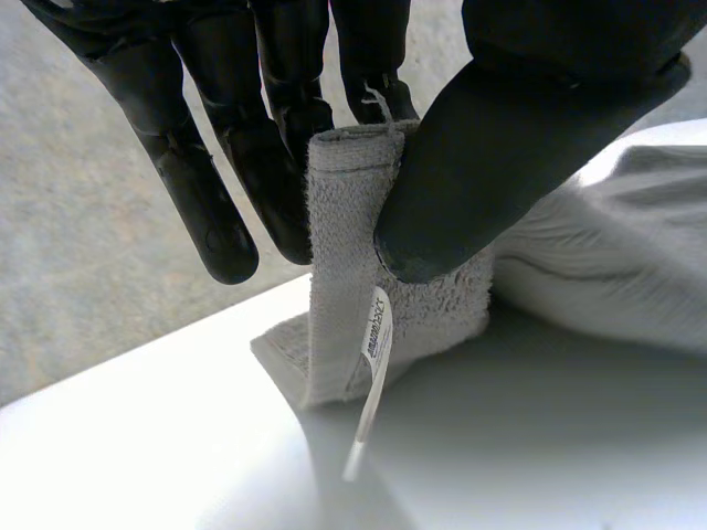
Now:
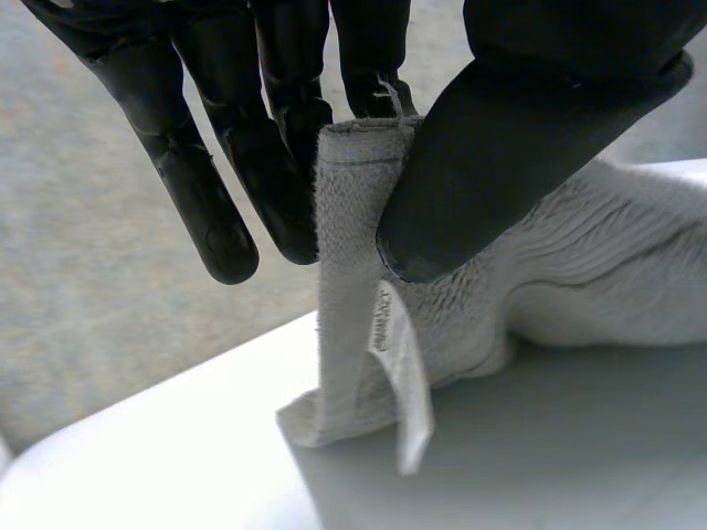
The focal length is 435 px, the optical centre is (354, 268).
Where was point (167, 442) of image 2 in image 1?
[129, 411]
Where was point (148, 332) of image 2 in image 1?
[120, 292]
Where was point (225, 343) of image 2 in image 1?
[208, 308]
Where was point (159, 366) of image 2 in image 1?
[133, 330]
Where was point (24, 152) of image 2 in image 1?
out of view
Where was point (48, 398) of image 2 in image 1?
[4, 363]
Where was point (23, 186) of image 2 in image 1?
out of view
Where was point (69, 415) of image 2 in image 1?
[29, 383]
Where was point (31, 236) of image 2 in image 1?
out of view
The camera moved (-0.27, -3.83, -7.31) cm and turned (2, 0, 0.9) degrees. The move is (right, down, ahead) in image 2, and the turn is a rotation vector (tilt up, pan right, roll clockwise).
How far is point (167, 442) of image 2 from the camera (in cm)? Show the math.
Match in image 1: (129, 411)
Lens distortion: small
With the camera's turn undone = (129, 411) rotated by (-2, 0, -0.9) degrees = (129, 432)
Disparity in x = 129 - 167 = -38 px
Pixels from centre = 129 - 354 = -225 px
Depth = (focal length * move right - pixels from centre * move ahead) / disparity = (435 * (-0.27) - (-225) * (-7.31)) / (-38) = (-117.45 - 1644.75) / (-38) = -1762.2 / (-38) = 46.4 cm
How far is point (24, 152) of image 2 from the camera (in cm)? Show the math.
Match in image 1: out of view, so can't triangulate
Estimated depth: about 54.7 cm
